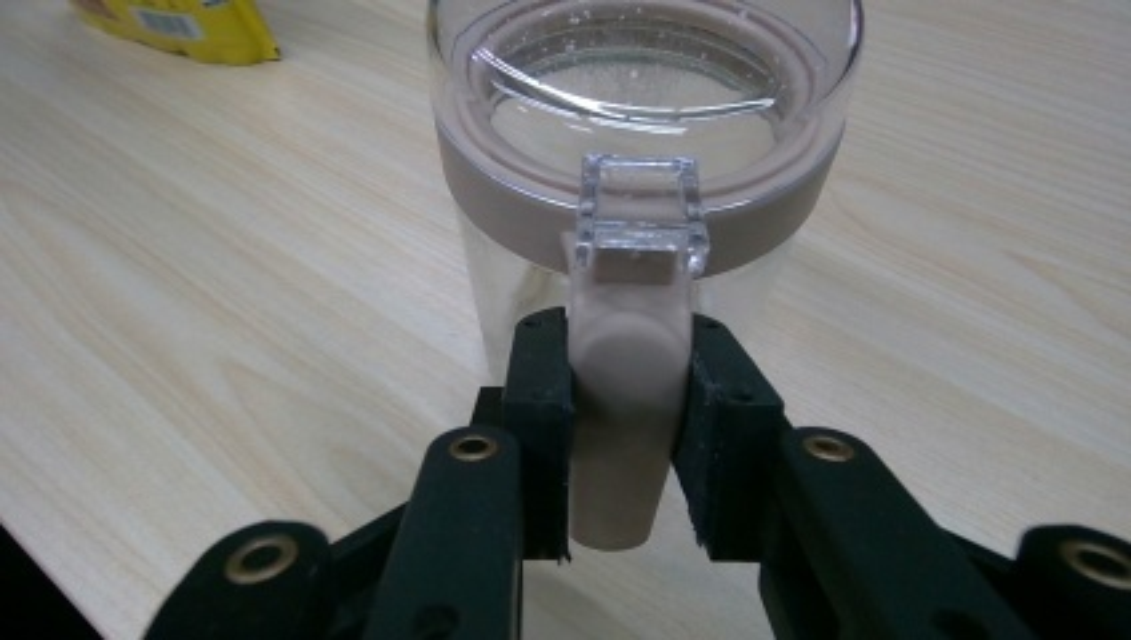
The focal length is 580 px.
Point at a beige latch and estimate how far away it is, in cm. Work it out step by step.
Position in the image: (614, 401)
Edges: (569, 353), (689, 353)
Size in pixels = 689 - 569 = 120 px
True size ~ 1.7 cm
Depth = focal length * true size / size in pixels = 580 * 1.7 / 120 = 8.2 cm
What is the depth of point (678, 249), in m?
0.083
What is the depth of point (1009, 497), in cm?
16.1
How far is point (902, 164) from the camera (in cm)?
24.2
